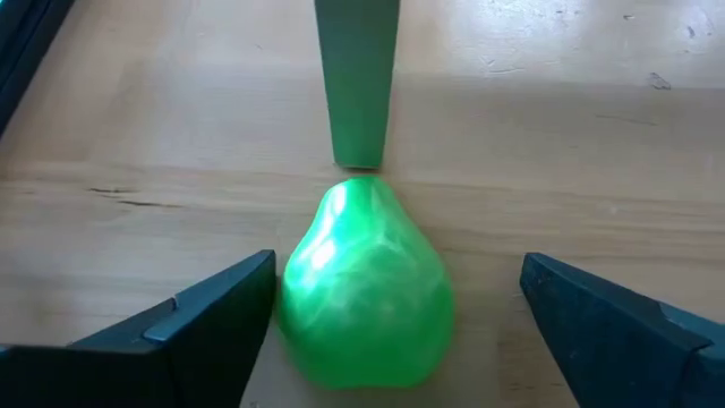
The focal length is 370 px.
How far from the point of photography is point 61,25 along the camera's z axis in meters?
0.135

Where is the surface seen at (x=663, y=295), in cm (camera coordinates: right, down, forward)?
(7.6, 2.2, 9.2)

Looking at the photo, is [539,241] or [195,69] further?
[195,69]

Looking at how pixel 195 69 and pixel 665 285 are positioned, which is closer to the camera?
pixel 665 285

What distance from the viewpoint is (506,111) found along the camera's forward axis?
0.111 m

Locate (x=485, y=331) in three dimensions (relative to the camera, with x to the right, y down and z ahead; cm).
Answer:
(3.0, 3.1, 9.2)

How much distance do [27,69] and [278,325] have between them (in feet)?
0.423

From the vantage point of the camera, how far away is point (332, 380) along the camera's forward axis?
0.270 ft

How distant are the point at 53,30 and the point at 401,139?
0.138 meters

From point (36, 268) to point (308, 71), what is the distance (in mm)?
98

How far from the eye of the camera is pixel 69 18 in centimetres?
13.6

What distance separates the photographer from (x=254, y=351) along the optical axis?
9.3 centimetres

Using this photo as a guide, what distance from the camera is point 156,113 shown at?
117mm

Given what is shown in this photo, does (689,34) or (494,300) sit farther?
(689,34)

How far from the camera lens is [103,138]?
0.375ft

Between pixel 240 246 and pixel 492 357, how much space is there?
7.2cm

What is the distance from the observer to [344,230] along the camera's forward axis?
90mm

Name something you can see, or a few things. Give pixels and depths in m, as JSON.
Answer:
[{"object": "table", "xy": [589, 136], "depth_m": 0.107}, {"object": "green pear", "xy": [363, 285], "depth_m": 0.082}]
